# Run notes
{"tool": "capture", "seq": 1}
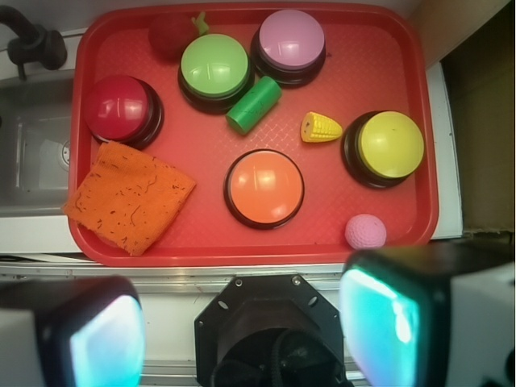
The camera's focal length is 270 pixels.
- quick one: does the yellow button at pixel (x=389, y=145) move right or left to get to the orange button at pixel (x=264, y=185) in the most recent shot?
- Left
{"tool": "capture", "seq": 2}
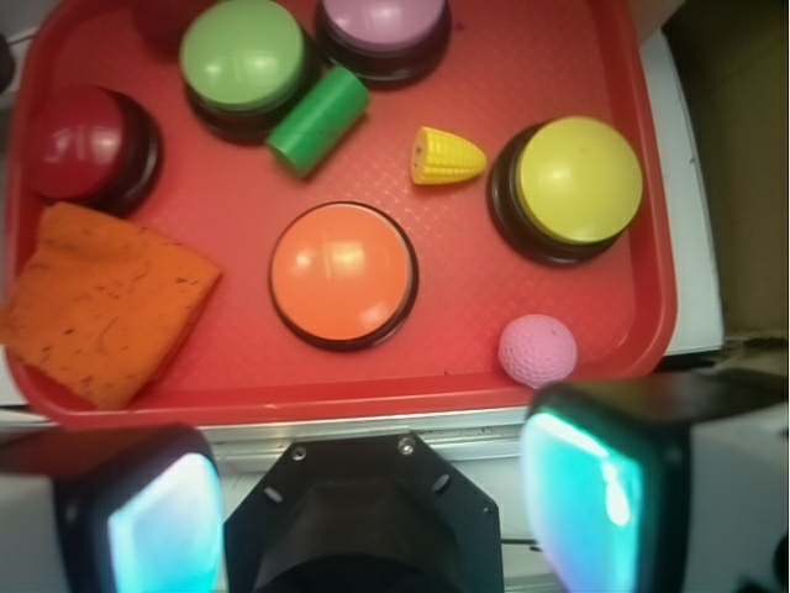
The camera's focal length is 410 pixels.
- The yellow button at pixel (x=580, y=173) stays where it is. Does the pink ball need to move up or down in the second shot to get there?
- Up
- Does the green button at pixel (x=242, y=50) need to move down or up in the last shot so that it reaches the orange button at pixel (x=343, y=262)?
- Down
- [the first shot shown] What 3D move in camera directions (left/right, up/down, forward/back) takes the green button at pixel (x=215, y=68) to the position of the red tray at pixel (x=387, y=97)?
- Right by 202 mm, down by 14 mm, forward by 39 mm
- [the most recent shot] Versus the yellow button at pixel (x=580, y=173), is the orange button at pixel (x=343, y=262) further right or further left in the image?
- Left
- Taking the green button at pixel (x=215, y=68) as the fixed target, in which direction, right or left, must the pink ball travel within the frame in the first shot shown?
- Left
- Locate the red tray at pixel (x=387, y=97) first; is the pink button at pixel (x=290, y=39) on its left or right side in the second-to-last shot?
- Left
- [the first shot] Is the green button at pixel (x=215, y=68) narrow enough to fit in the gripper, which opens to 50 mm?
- No
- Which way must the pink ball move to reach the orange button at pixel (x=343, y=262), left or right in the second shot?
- Left
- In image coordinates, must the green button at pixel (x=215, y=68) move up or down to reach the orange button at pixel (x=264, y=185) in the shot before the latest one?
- Down
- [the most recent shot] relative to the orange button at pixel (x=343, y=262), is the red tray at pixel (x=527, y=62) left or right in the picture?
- Right
